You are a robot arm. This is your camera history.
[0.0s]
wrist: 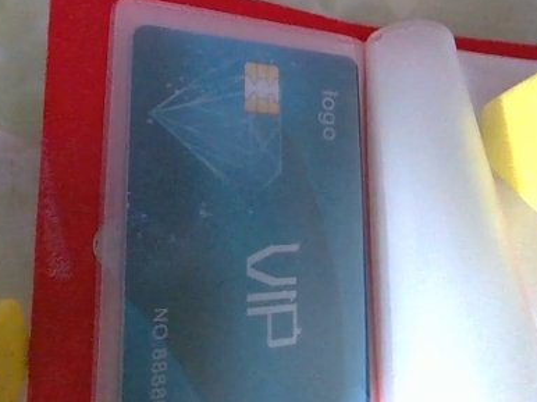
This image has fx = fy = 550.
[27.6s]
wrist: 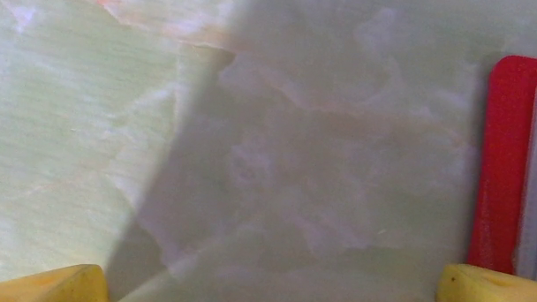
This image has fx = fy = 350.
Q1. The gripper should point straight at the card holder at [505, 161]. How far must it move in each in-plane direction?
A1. 6.5cm right; 2.3cm up

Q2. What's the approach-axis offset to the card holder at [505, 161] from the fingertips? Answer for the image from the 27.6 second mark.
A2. 1.5cm

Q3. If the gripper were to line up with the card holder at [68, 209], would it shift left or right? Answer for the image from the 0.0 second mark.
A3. Left

